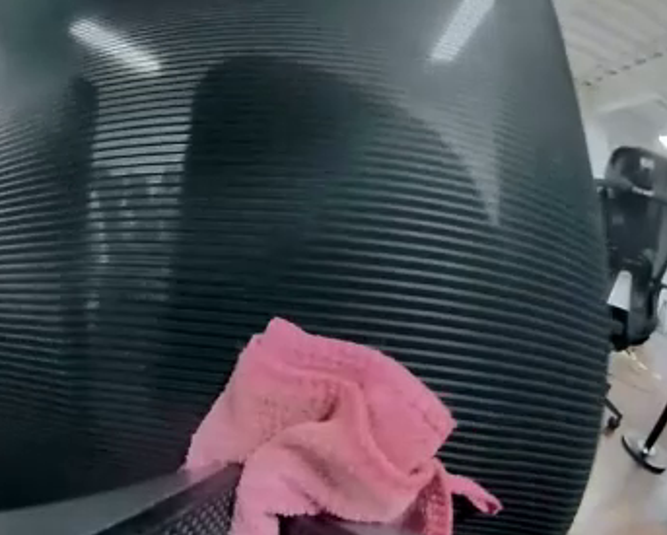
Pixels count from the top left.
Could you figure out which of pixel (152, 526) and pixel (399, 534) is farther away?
pixel (399, 534)
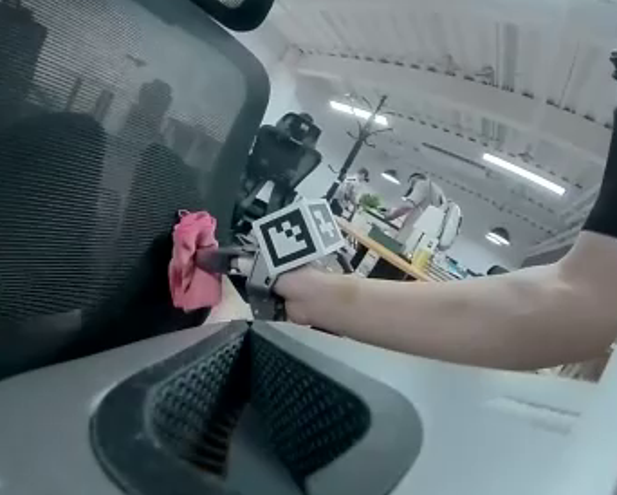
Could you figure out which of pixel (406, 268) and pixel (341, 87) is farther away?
pixel (341, 87)
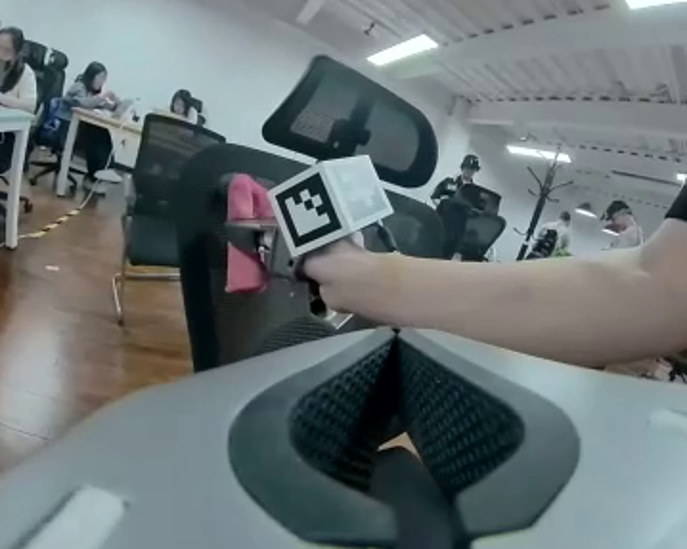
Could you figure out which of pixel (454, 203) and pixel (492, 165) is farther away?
pixel (492, 165)
